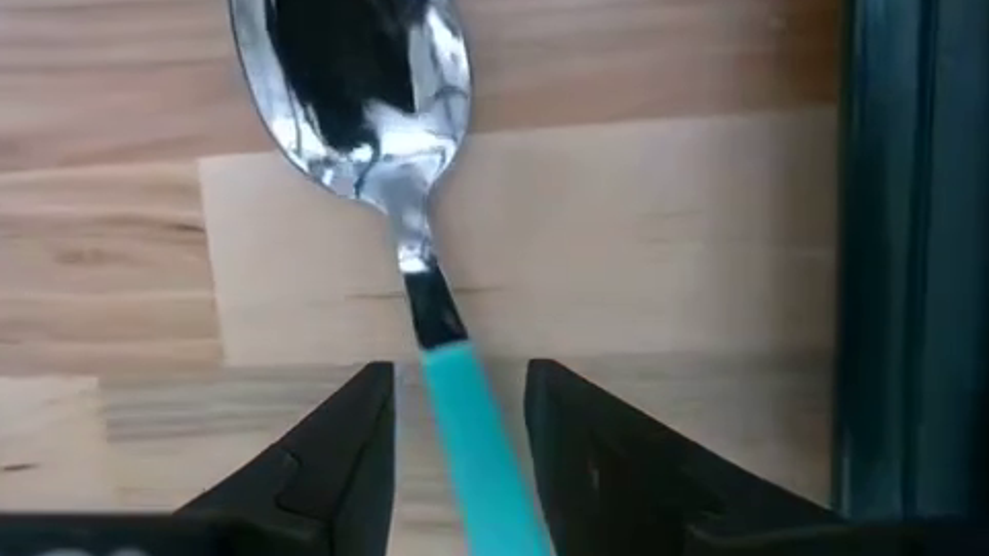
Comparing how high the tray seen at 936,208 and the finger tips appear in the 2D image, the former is higher.
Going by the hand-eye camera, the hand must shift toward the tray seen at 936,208 up.
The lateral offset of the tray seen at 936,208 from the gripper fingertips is 7.8 cm right.
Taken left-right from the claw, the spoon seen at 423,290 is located 0.7 cm left.
